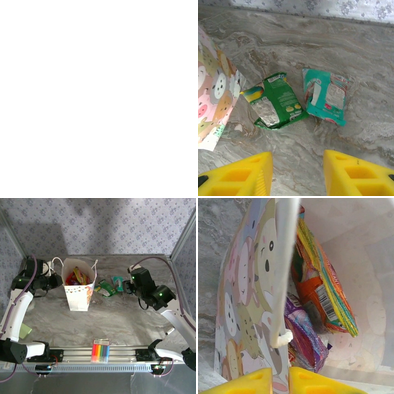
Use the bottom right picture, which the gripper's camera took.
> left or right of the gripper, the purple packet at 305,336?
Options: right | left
right
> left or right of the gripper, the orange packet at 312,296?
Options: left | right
right
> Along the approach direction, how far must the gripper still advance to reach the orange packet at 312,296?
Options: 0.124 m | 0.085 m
0.124 m
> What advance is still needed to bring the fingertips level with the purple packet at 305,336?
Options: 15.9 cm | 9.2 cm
9.2 cm
